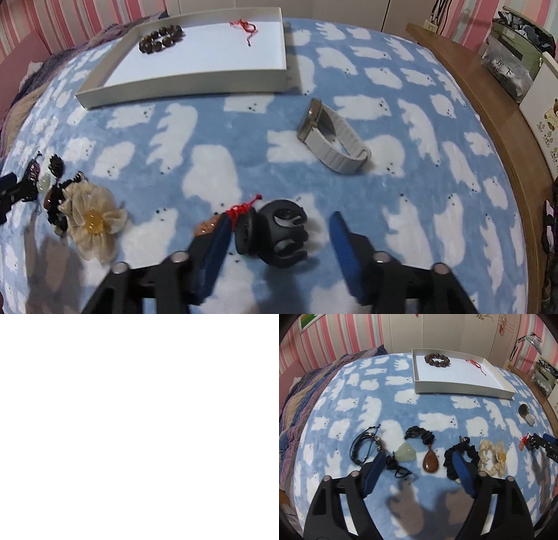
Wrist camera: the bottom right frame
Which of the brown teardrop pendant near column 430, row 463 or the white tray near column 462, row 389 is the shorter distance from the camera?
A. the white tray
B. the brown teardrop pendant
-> B
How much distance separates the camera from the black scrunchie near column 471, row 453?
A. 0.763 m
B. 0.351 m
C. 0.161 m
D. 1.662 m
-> C
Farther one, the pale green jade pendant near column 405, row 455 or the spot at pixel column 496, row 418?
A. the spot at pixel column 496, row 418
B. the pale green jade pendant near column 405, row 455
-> A
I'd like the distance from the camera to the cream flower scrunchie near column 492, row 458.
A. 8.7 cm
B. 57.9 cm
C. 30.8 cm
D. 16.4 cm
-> D
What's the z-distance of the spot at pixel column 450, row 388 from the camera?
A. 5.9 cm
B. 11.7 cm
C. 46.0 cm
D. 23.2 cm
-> D
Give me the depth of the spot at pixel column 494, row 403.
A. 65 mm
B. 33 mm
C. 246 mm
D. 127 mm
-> C
